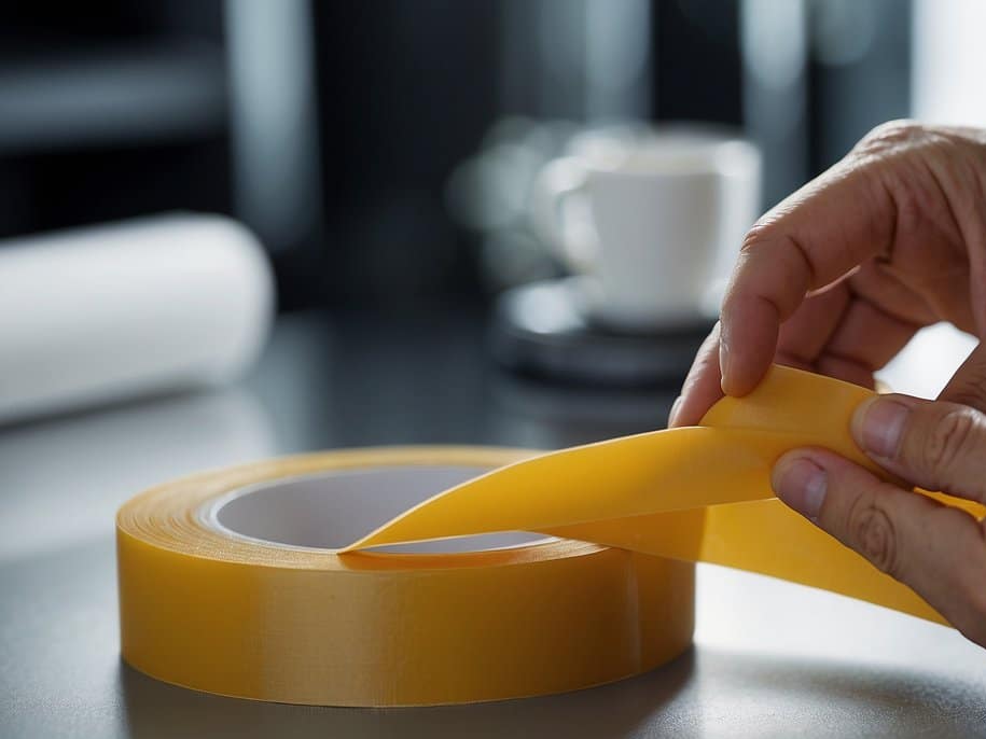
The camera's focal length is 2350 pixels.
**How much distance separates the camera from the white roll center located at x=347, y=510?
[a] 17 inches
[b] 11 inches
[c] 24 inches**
c

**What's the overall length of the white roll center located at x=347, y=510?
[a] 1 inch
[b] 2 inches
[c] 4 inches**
c

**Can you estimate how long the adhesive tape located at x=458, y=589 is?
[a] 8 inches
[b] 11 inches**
a

